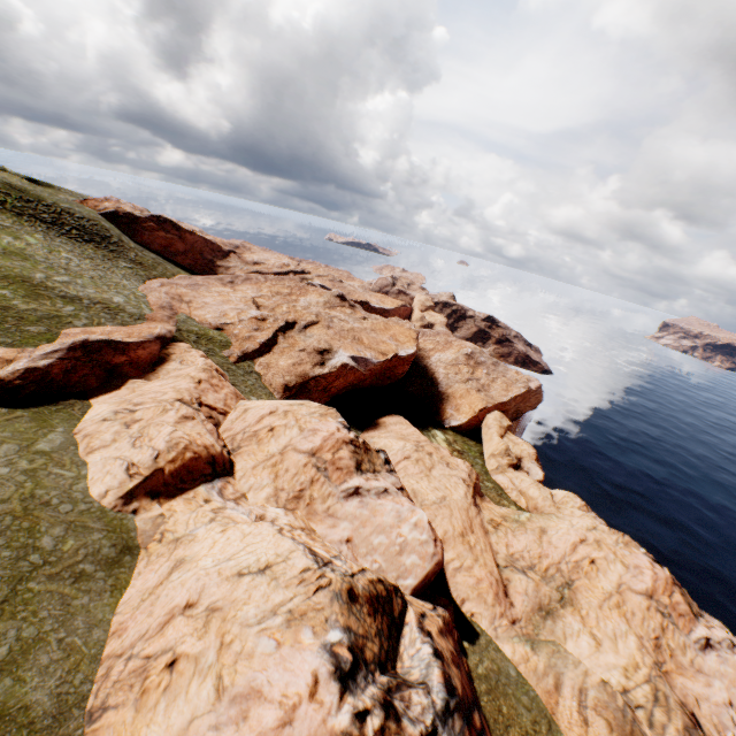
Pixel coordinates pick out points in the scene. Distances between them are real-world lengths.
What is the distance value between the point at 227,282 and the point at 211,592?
188 ft

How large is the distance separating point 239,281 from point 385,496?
52.2 metres

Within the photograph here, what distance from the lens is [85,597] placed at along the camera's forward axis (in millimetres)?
14008

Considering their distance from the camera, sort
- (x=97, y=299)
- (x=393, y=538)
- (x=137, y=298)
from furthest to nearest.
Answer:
(x=137, y=298) > (x=97, y=299) > (x=393, y=538)

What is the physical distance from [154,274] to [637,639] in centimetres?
6501

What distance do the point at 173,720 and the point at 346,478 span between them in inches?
563

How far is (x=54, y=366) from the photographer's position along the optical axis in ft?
79.2

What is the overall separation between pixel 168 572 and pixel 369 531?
1086 cm

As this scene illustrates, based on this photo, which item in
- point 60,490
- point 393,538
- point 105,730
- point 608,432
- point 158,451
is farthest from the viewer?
point 608,432

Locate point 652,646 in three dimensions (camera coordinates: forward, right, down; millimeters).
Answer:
(23703, 18333, 17963)

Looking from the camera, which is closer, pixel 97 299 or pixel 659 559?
pixel 97 299

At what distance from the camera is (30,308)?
29.9 m

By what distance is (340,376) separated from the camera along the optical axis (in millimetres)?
40875

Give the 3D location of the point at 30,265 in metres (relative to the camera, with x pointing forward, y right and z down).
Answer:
(36.50, -33.48, -10.21)

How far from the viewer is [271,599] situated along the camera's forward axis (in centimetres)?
1214

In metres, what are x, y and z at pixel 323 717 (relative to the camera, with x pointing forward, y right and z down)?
(9.70, -1.17, 9.20)

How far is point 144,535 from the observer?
56.3ft

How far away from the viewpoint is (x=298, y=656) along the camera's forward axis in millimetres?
10852

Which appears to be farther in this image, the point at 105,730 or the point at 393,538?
the point at 393,538

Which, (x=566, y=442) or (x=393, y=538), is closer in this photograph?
(x=393, y=538)

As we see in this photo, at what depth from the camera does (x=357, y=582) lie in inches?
544

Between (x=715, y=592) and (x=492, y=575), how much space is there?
33.6m

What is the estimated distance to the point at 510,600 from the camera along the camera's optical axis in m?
25.1
